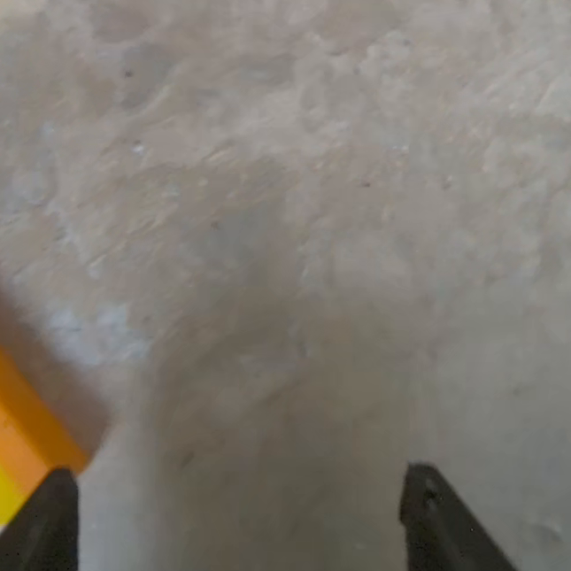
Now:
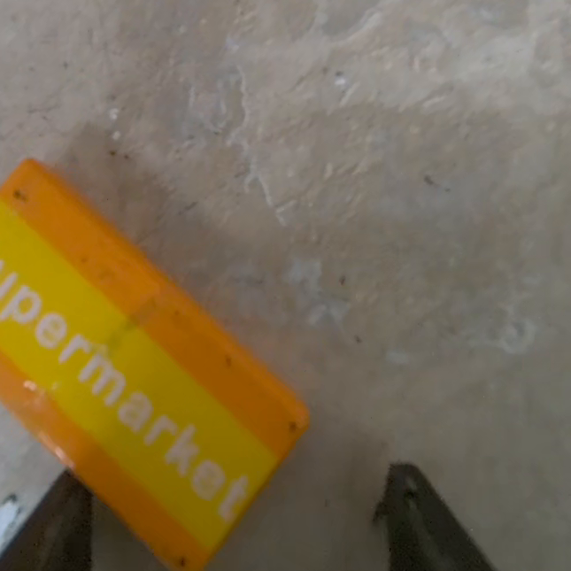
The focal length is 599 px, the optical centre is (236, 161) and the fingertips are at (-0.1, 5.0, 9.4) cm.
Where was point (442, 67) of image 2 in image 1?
[223, 125]
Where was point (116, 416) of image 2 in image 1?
out of view
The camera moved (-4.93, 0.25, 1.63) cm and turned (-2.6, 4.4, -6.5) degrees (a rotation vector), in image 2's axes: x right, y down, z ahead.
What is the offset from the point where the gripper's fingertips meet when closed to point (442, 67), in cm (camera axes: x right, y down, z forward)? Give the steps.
Match in image 1: (223, 125)
Lens distortion: small
With the camera's turn undone = (223, 125) rotated by (2.6, -4.4, 6.5) degrees = (183, 94)
Shift in x = 183 - 442 = -259 px
Pixels from centre = 183 - 236 = -53 px
Depth = (focal length * move right - pixels from centre * move ahead) / shift = (599 * (-4.93) - (-53) * 1.63) / (-259) = (-2953.07 - (-86.39)) / (-259) = -2866.68 / (-259) = 11.1 cm
Right of the camera = (x - centre x) * depth / focal length = (442 - 236) * 11.1 / 599 = 3.8 cm
Down from the camera = (y - centre y) * depth / focal length = (67 - 161) * 11.1 / 599 = -1.7 cm
From the fingertips = (right, down, depth) - fingertips = (3.8, -1.7, 11.1) - (-0.1, 5.0, 9.4) = (3.9, -6.7, 1.7) cm
Would the fingertips close on that exact spot? no
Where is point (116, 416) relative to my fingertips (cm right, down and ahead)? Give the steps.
Match in image 1: out of view, so can't triangulate
Estimated depth: about 8.8 cm
Right of the camera: about -1.8 cm
Down from the camera: about 3.5 cm
From the fingertips = (right, down, depth) - fingertips = (-1.8, 3.5, 8.8) - (-0.1, 5.0, 9.4) = (-1.7, -1.5, -0.6) cm
Would the fingertips close on that exact spot? maybe
